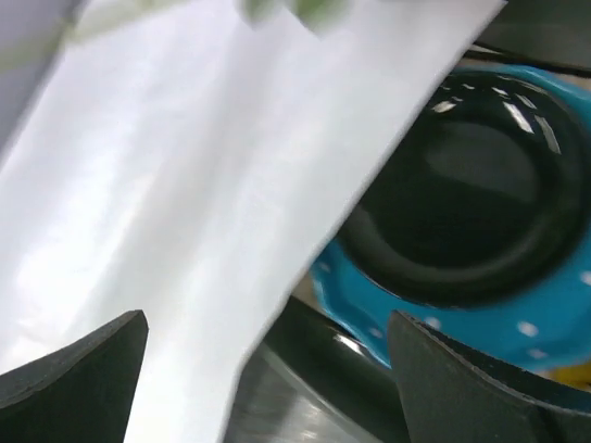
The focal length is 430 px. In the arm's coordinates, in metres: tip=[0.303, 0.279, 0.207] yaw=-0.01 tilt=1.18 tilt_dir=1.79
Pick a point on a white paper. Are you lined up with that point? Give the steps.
White paper: at (195, 149)
Where the gripper would land if lowered straight down: (368, 340)
Offset right in the image ≈ -0.175 m
Offset up in the image ≈ 0.196 m
Image right, in the arm's axes = (cos(yaw), sin(yaw)) = (cos(-0.01), sin(-0.01)) = (1.000, -0.010)
Image up, in the arm's axes = (-sin(yaw), cos(yaw)) = (0.010, 1.000)
Move = offset right × image right + offset up × image up = -0.175 × (1.000, -0.010) + 0.196 × (0.010, 1.000) = (-0.173, 0.198) m
Target = tip + move = (0.303, 0.279) + (-0.173, 0.198) = (0.130, 0.477) m
Distance to move = √((-0.173)² + 0.198²) = 0.263 m
Lined up (within 0.02 m)? 0.263 ≥ 0.02, so no
